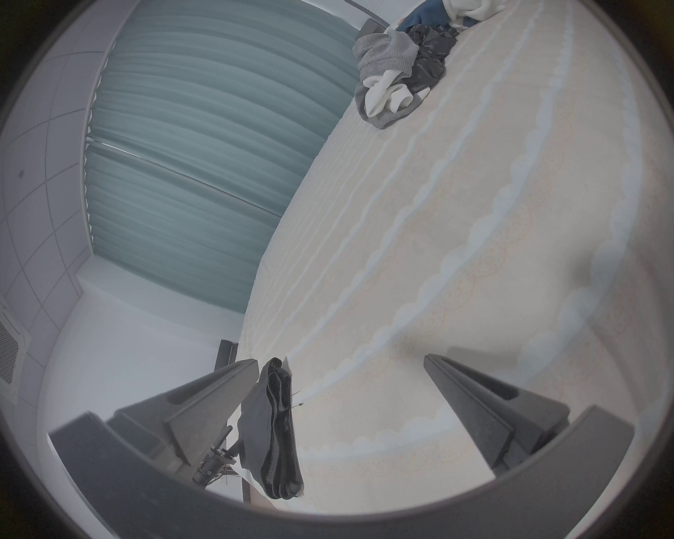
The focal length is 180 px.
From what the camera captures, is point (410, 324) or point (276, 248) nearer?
point (410, 324)

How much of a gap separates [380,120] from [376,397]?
405mm

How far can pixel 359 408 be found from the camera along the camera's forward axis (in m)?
0.132

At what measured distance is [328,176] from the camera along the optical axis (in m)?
0.517

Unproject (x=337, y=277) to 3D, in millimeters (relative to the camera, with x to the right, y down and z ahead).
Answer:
(1, 10, 245)

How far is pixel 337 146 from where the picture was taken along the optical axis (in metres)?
0.593

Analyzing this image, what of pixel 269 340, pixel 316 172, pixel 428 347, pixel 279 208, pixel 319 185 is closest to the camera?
pixel 428 347

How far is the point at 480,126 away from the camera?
4.44 inches

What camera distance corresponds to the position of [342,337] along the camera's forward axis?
0.190 meters

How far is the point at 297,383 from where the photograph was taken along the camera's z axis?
23.6 cm

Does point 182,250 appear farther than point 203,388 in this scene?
Yes

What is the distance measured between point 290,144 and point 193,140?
2.702ft

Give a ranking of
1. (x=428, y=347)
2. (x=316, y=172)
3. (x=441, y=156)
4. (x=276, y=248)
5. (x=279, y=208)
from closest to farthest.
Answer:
(x=428, y=347)
(x=441, y=156)
(x=316, y=172)
(x=276, y=248)
(x=279, y=208)

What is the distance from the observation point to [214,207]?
1.458 m

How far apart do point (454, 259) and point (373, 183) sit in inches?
7.32

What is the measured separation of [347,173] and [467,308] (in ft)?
1.219

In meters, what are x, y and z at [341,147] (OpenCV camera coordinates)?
(0.016, -0.403, 0.531)

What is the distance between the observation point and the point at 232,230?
164.5 cm

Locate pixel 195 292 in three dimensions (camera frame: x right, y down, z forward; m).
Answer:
(-1.888, 0.296, 2.043)

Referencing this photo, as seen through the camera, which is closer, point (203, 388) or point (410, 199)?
point (203, 388)

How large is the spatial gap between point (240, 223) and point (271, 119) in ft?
3.187

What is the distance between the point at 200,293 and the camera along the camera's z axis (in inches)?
81.43

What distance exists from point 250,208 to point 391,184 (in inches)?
64.71
